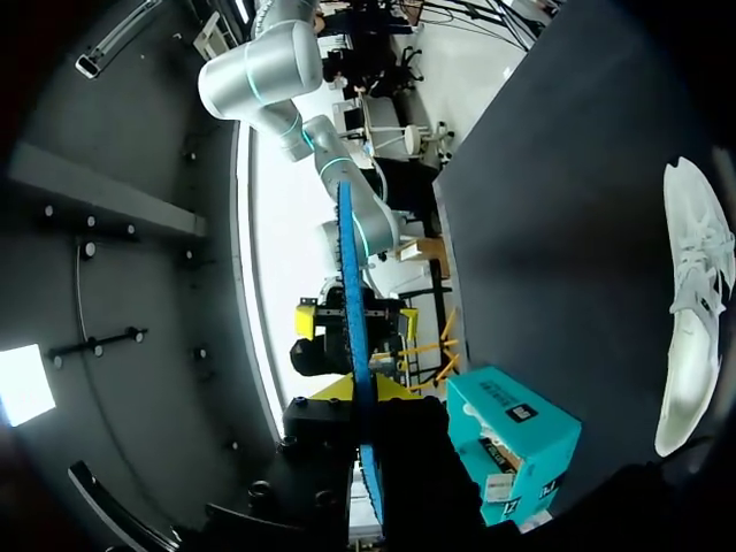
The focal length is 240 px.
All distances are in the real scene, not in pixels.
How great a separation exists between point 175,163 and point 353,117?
255.2 cm

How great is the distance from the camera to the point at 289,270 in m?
3.140

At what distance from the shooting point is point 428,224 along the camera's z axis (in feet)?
8.701

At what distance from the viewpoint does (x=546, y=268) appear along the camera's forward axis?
0.376m

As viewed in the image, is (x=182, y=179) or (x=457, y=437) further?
(x=182, y=179)

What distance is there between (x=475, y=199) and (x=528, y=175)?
246 millimetres

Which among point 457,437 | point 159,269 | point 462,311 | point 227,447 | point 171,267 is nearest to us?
point 457,437

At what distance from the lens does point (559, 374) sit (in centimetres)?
34.4

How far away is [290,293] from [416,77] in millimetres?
3295

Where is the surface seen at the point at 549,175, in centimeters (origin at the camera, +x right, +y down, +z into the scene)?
(32.7, -19.0, 31.1)

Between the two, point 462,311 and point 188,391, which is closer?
point 462,311

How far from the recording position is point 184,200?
97.74 inches

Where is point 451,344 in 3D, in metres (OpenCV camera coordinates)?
(0.803, 0.589, 2.137)

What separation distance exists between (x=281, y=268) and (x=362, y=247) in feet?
9.581

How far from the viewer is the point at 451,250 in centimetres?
87.7

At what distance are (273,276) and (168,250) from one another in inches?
58.55

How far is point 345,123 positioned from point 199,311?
129.23 inches

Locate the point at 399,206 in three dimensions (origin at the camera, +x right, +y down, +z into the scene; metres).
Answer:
(0.268, -0.602, 1.863)

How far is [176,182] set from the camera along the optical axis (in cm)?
226.3

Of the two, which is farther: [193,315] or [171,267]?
[193,315]

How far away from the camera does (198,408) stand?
7.101 ft

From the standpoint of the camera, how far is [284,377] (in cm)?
318.3

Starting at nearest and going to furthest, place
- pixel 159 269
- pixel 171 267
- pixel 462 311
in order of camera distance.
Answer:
1. pixel 462 311
2. pixel 159 269
3. pixel 171 267
